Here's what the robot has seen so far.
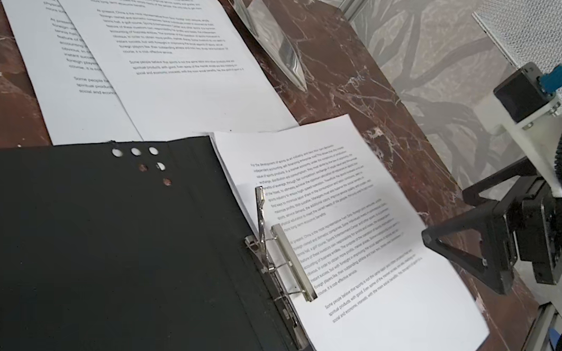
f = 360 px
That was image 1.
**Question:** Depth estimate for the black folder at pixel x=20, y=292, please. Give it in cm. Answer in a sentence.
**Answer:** The estimated depth of the black folder at pixel x=20, y=292 from the camera is 20.9 cm.

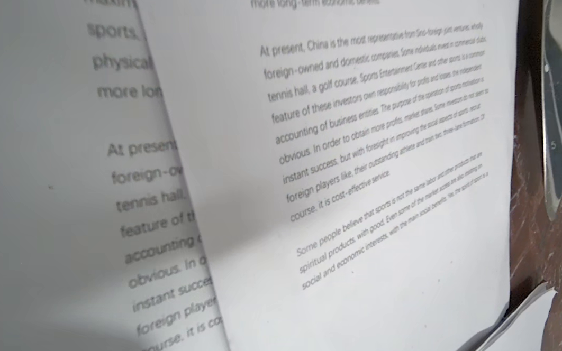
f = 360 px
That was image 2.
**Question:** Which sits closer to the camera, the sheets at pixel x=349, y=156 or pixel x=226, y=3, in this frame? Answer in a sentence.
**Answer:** Of the sheets at pixel x=349, y=156 and pixel x=226, y=3, the camera is closer to pixel x=226, y=3.

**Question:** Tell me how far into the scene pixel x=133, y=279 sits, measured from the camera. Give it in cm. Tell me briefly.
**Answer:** The z-distance from the camera to pixel x=133, y=279 is 9.4 cm.

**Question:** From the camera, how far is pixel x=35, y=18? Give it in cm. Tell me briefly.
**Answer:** Along the camera's viewing axis, pixel x=35, y=18 is 8.0 cm out.

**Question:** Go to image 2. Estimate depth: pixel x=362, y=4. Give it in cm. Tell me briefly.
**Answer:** Pixel x=362, y=4 is at a depth of 13.3 cm.

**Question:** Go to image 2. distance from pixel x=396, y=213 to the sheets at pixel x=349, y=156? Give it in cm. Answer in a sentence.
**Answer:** The distance separating pixel x=396, y=213 and the sheets at pixel x=349, y=156 is roughly 4.0 cm.

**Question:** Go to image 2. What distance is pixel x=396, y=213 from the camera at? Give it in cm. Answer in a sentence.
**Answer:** Relative to the camera, pixel x=396, y=213 sits at a depth of 15.6 cm.

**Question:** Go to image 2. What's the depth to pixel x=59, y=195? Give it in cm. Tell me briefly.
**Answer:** The depth of pixel x=59, y=195 is 8.4 cm.

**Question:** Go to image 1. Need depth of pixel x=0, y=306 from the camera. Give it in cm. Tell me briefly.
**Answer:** The depth of pixel x=0, y=306 is 20.1 cm.

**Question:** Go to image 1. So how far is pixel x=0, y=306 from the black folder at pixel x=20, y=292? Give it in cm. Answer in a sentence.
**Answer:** The segment joining pixel x=0, y=306 and the black folder at pixel x=20, y=292 has a length of 1.0 cm.

